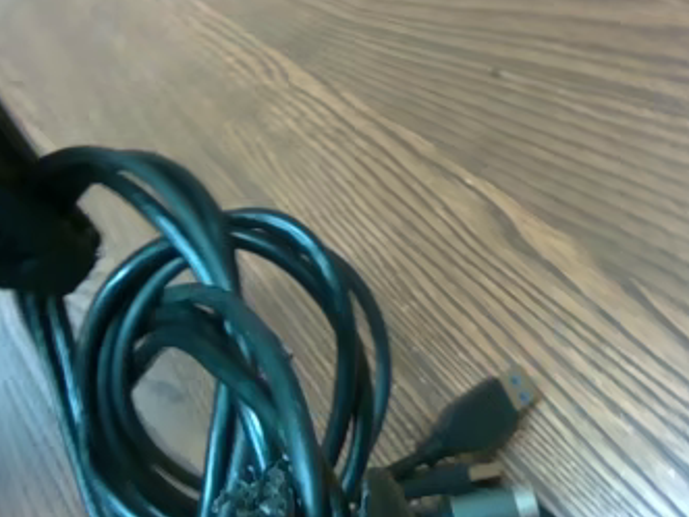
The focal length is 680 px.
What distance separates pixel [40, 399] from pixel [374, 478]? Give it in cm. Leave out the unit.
32.1

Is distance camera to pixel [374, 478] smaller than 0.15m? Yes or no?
Yes.

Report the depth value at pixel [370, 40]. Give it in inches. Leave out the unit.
15.6

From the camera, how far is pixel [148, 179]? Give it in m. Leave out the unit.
0.151

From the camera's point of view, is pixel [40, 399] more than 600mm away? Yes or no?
No.

